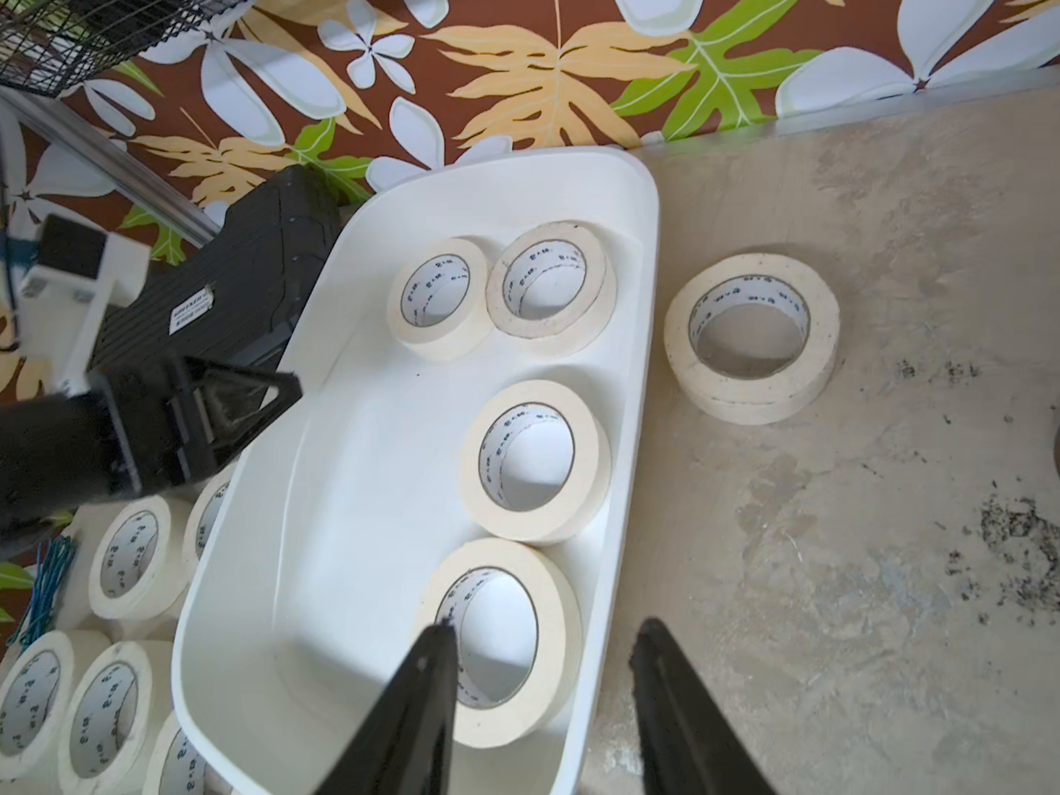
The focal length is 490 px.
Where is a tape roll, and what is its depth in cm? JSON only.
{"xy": [770, 279], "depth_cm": 36.1}
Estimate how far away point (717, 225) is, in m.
0.44
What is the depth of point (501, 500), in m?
0.40
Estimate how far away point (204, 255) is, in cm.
61.4
